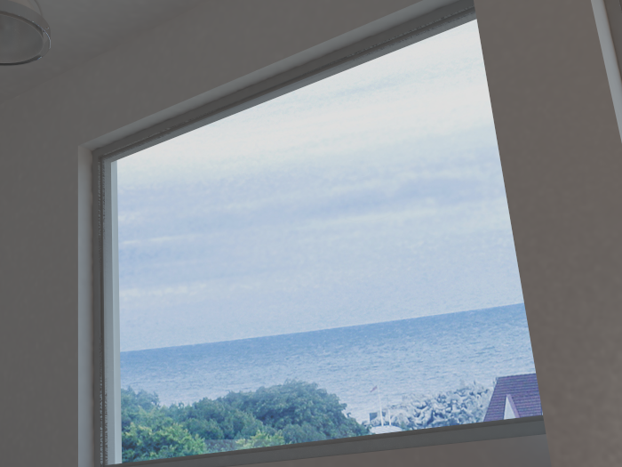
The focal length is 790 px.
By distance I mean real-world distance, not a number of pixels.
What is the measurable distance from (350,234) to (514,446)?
115cm

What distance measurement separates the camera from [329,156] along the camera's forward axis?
359 cm

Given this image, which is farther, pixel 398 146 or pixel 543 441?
pixel 398 146

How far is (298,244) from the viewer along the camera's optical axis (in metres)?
3.59

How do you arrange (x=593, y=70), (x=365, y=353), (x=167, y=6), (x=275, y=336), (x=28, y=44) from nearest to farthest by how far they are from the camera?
(x=593, y=70), (x=28, y=44), (x=365, y=353), (x=275, y=336), (x=167, y=6)

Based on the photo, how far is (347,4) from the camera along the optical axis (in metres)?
3.55

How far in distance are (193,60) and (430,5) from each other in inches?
50.8

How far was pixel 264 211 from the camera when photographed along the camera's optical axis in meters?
3.73

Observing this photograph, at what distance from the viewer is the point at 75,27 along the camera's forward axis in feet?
13.7

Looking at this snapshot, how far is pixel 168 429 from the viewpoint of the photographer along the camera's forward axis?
3.79 metres

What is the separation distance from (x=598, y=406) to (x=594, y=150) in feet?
2.69

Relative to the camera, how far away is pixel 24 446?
13.6 ft

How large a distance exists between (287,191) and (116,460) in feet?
5.26

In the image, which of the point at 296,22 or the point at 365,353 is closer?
the point at 365,353

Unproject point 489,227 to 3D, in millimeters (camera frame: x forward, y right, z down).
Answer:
(3096, 698, -24)

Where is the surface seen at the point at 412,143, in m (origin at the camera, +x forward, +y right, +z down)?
(3.36, 0.43, -0.38)

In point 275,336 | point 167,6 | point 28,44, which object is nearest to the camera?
point 28,44

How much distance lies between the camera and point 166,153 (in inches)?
165

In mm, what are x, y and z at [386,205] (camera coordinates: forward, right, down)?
(3371, 324, -121)

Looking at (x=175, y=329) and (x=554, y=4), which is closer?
(x=554, y=4)

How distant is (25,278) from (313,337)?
1.90 meters

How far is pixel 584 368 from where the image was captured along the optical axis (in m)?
2.47

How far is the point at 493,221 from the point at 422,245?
1.03 ft
